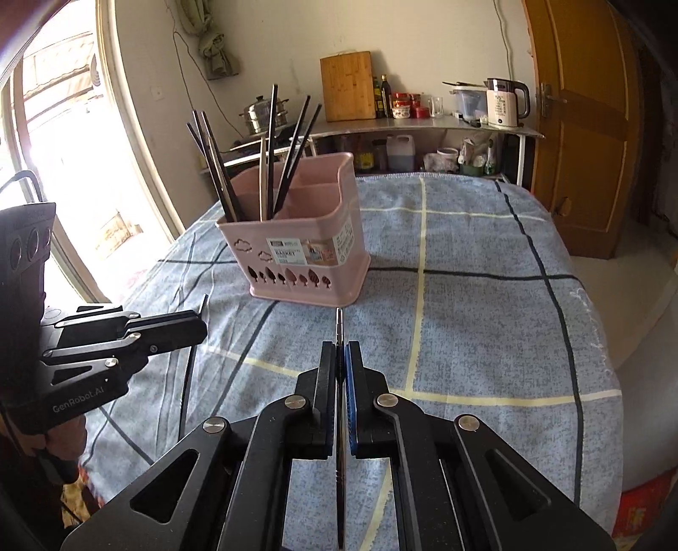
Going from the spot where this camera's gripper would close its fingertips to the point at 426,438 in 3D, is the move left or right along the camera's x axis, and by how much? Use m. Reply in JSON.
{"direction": "right", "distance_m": 0.023}

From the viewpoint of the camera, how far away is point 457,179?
46.3cm

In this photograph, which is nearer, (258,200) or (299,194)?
(299,194)

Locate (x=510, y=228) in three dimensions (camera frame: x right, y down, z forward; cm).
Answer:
(26.1, -8.5, 32.4)

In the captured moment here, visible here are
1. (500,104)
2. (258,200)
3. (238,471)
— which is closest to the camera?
(238,471)

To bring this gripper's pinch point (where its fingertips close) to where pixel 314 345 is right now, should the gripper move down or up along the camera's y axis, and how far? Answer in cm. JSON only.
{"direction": "down", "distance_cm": 2.3}

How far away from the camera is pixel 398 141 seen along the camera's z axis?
126.7 cm

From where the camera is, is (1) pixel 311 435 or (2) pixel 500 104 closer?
(1) pixel 311 435

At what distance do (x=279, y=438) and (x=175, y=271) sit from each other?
1.518 feet

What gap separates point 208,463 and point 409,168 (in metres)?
1.542

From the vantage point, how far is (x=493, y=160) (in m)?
1.141

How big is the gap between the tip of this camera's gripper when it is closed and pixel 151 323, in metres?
0.117

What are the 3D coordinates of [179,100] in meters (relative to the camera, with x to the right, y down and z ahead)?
(-0.908, -1.062, 1.014)

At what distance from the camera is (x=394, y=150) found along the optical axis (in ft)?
4.301

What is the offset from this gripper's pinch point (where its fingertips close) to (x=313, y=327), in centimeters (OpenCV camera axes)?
(-2.6, 0.8, 13.8)

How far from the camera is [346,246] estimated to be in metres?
0.256

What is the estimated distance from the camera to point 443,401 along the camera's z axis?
181mm

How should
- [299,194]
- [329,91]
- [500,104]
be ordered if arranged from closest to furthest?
[299,194] < [500,104] < [329,91]

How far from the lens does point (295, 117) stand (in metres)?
1.409

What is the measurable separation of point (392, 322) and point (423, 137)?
4.736ft

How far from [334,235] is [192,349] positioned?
0.711 ft

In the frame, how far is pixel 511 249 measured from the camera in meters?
0.289

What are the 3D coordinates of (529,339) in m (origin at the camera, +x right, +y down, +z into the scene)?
(0.182, 0.051, 0.193)

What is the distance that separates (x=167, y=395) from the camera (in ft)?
0.750

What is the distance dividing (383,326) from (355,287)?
6.2 centimetres

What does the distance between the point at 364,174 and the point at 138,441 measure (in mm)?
1560

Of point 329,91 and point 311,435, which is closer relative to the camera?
point 311,435
